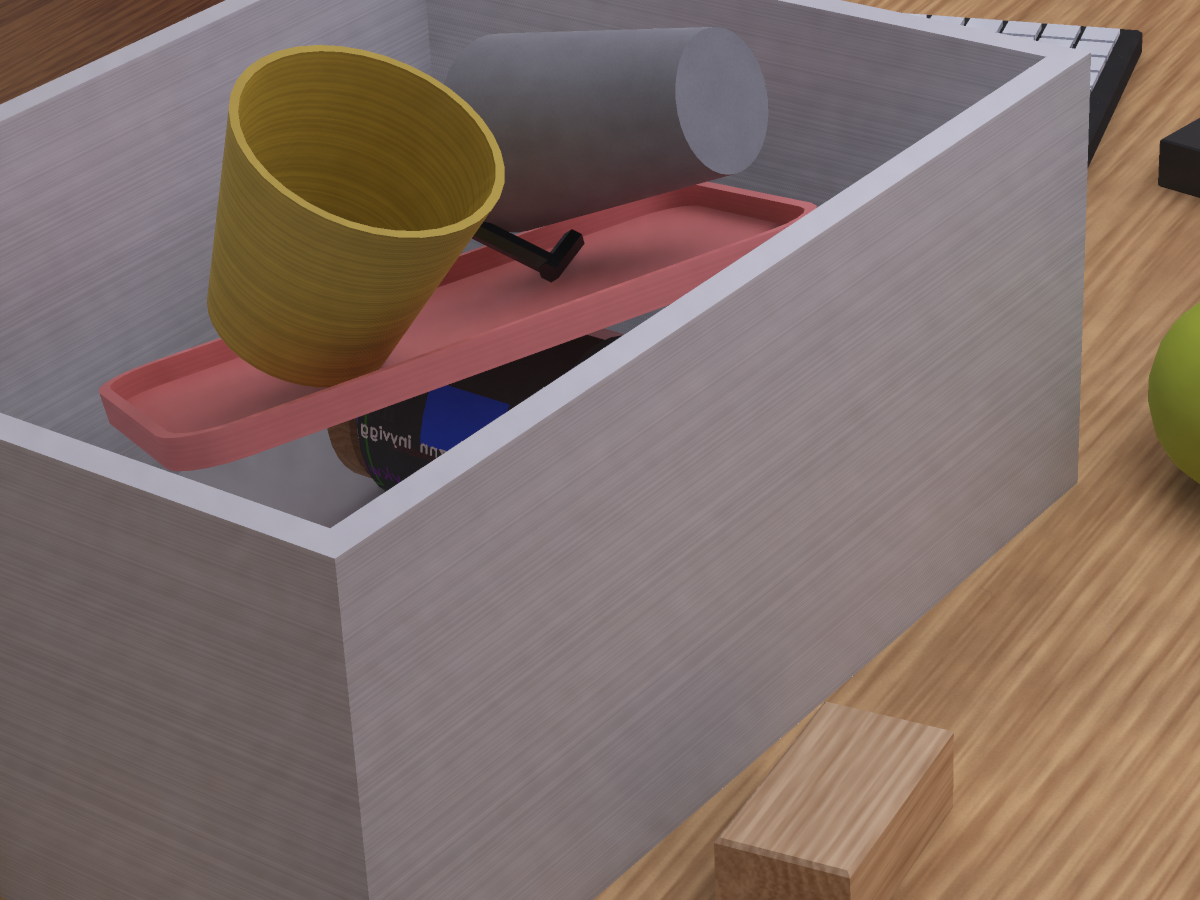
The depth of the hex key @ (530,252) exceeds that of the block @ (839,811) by 14.7 cm.
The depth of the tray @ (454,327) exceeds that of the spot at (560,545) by 16.8 cm.
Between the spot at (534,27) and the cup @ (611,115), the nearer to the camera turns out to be the cup @ (611,115).
